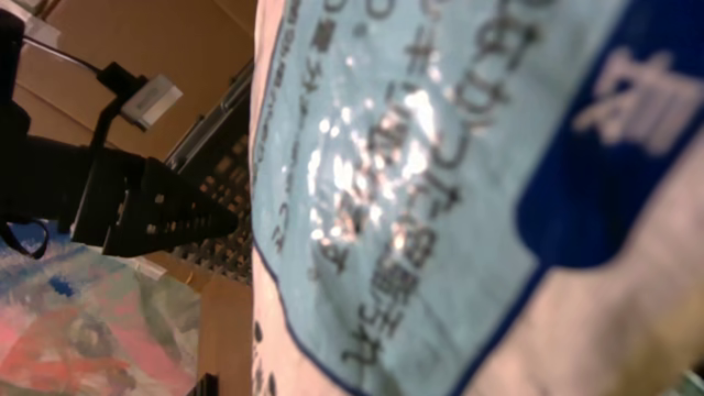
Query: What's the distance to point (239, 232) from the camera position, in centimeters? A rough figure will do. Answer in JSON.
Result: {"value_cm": 50}
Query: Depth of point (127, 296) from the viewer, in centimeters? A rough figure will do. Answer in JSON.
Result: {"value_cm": 90}
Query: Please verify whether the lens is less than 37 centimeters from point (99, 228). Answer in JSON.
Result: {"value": true}
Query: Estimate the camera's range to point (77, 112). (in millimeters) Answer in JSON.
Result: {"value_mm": 720}
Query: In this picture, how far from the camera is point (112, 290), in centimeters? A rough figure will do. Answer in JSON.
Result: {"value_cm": 89}
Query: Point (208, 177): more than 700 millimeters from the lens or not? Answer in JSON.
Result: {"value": false}
